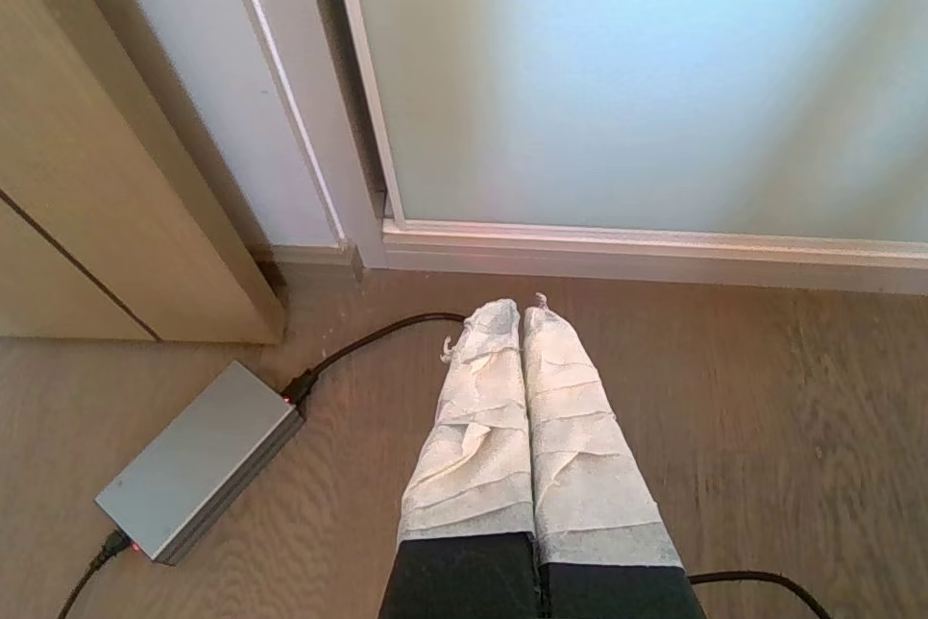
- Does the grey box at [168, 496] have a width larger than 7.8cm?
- Yes.
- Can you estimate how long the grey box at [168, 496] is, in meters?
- It measures roughly 0.210m.
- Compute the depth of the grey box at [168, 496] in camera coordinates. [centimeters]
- 66.8cm.
